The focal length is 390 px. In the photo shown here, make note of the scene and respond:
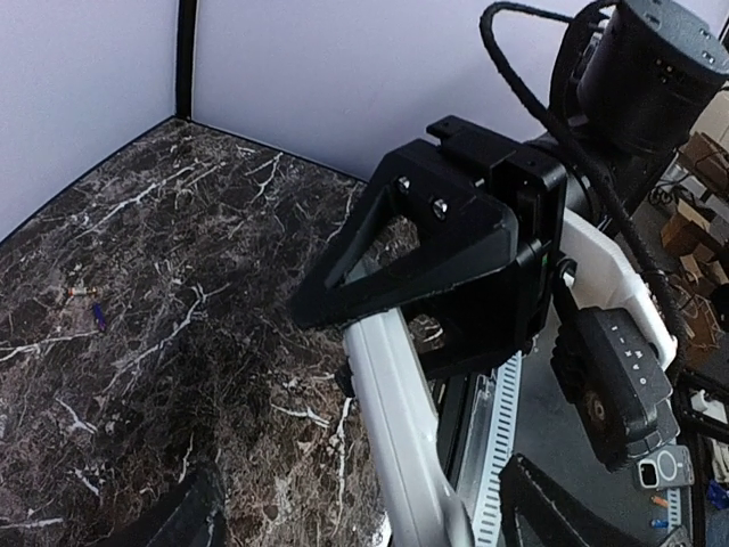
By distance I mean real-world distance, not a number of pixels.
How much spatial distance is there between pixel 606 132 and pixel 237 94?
0.846m

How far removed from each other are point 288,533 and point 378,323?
33.0cm

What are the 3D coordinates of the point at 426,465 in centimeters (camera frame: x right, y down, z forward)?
(2.0, 5.2, 9.8)

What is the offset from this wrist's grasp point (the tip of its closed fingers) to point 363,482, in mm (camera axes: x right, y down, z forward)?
(7, 174, 297)

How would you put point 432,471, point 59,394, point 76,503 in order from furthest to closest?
point 59,394 → point 76,503 → point 432,471

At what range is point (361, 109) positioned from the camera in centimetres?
74.5

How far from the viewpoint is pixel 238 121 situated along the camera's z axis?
0.860 m

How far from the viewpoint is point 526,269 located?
0.139 meters

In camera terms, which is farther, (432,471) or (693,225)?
(693,225)

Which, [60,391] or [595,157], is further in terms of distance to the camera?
[60,391]

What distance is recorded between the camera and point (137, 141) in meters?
0.706

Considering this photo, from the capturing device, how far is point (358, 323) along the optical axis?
130 mm

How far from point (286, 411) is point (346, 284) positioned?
340mm

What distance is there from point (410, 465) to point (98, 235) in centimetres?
61.1

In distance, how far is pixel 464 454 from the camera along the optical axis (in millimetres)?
433

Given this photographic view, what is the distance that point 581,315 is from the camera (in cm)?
11.8

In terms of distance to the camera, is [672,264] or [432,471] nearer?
[432,471]

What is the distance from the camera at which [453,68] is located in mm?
628

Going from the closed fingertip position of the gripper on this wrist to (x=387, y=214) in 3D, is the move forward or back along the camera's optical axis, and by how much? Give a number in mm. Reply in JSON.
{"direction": "forward", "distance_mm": 64}

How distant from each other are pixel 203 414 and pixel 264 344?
120 mm

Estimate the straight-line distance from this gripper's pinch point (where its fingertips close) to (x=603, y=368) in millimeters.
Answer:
80

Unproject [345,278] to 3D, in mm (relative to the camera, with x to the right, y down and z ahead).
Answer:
(-3, 1, 143)

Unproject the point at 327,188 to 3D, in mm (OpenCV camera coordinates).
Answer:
(-52, -164, 727)

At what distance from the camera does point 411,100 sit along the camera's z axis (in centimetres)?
69.8

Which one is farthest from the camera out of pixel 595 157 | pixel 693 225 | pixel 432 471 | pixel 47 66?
pixel 693 225

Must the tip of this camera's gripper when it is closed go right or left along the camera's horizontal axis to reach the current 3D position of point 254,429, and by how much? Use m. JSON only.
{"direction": "left", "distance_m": 0.115}

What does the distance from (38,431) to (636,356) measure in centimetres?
52.4
